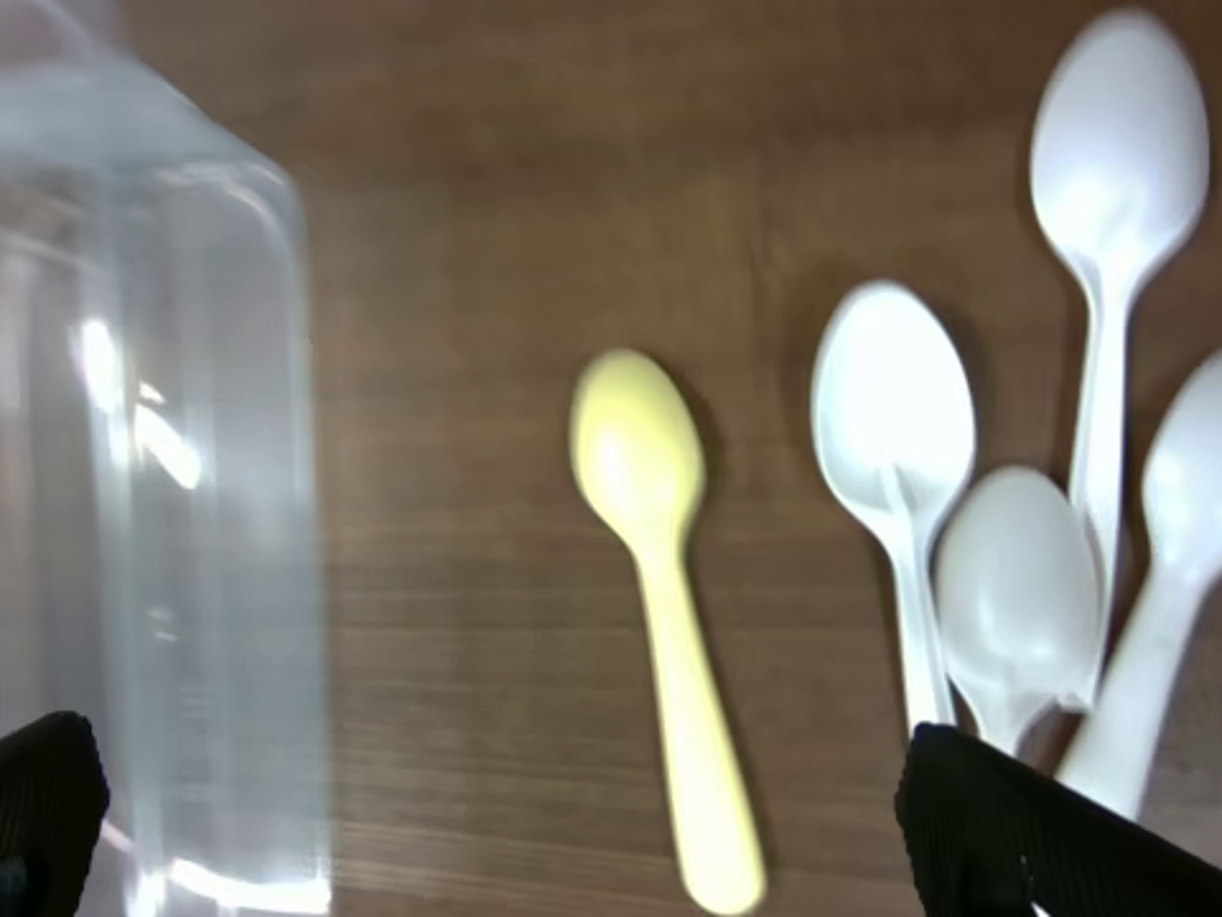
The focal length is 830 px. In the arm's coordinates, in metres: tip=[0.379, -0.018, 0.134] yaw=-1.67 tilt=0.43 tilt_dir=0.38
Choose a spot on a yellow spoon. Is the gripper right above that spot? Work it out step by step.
Yellow spoon: pixel (640, 467)
Where the gripper would land: (608, 554)
Gap right in the picture ≈ 0.009 m
Gap up in the picture ≈ 0.026 m
Picture right, in the arm's axes = (cos(yaw), sin(yaw)) = (cos(-1.67), sin(-1.67)) = (-0.099, -0.995)
Picture up, in the arm's axes = (-sin(yaw), cos(yaw)) = (0.995, -0.099)
Move = gap right × picture right + gap up × picture up = 0.009 × (-0.099, -0.995) + 0.026 × (0.995, -0.099) = (0.025, -0.012) m
New position = tip + move = (0.379, -0.018) + (0.025, -0.012) = (0.404, -0.030) m
Distance to move = √(0.025² + (-0.012)²) = 0.028 m
Lined up (within 0.02 m)? 0.028 ≥ 0.02, so no
